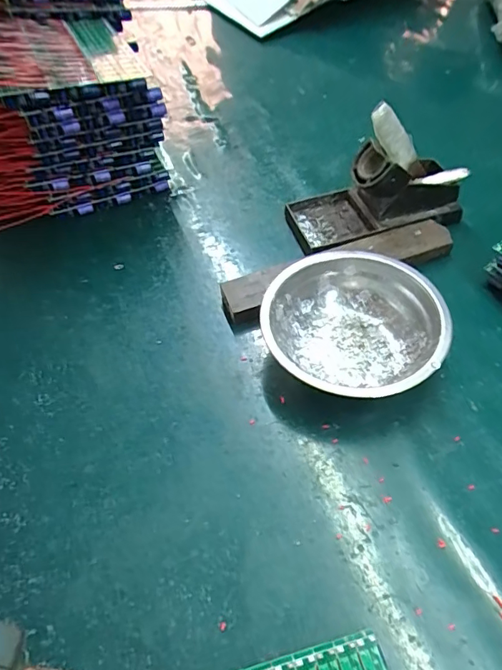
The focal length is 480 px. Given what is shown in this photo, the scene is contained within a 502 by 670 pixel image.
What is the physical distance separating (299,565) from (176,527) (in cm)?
7.7

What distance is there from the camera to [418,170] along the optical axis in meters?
0.44

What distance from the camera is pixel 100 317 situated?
0.40 m

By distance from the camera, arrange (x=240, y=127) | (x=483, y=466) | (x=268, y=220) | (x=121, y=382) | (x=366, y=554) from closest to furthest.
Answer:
(x=366, y=554), (x=483, y=466), (x=121, y=382), (x=268, y=220), (x=240, y=127)

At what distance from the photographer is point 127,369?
36.5 cm

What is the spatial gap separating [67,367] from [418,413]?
0.860 feet

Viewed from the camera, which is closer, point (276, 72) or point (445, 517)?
point (445, 517)

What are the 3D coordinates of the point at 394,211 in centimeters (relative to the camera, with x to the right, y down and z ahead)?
(12.7, -10.9, 42.0)

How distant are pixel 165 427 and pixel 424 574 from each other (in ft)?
0.61

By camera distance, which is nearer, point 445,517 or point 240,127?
point 445,517

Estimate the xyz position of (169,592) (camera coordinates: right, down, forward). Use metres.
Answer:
(-0.046, 0.145, 0.270)

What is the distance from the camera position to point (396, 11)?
0.80 m

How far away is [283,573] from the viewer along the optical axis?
0.900ft

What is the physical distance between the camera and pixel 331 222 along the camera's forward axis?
0.45 meters

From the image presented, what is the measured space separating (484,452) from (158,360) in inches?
9.40

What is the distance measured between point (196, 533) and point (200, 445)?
58 mm

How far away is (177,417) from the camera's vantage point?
339mm

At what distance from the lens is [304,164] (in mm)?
515

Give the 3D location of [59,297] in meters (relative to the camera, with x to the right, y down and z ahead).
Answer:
(-0.166, -0.032, 0.412)

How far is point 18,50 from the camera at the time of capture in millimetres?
404

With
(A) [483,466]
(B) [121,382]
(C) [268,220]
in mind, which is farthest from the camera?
(C) [268,220]

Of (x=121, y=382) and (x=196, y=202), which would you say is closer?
(x=121, y=382)

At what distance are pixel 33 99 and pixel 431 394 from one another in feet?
1.24
